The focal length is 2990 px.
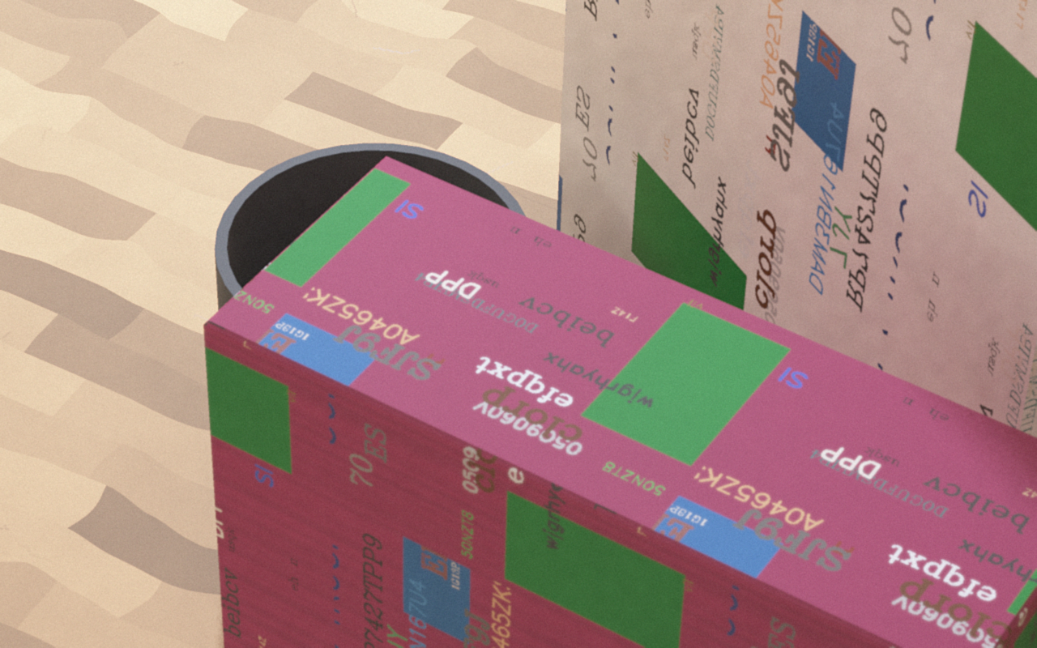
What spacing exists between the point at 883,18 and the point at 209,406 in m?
0.158

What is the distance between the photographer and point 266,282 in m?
0.563

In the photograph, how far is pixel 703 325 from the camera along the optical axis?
1.828 ft

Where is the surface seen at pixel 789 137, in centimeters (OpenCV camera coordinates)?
(6.0, -4.1, 65.8)

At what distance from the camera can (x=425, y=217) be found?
1.897ft

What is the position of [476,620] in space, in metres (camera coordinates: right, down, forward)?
(-0.008, 0.056, 0.561)

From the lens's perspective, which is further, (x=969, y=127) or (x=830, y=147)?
(x=830, y=147)

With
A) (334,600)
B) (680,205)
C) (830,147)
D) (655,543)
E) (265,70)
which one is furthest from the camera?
(265,70)

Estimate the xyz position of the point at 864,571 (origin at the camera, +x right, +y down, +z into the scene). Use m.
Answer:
(0.059, 0.042, 0.512)

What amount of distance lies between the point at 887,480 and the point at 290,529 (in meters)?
0.121

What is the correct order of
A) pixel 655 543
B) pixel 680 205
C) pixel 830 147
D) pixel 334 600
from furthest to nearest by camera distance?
pixel 680 205
pixel 830 147
pixel 334 600
pixel 655 543

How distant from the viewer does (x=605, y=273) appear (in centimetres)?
56.7

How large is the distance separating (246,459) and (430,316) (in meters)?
0.048

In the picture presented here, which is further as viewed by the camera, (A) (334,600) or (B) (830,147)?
(B) (830,147)

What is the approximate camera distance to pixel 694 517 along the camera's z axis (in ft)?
1.707

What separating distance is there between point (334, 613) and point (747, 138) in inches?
6.31

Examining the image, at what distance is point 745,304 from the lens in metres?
0.704

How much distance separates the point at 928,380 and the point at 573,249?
10.3 centimetres

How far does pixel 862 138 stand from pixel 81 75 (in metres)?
0.348

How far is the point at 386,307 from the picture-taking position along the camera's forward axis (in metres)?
0.559

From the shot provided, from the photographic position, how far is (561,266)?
568 mm

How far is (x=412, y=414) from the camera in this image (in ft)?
1.764

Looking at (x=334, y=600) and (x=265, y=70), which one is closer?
(x=334, y=600)
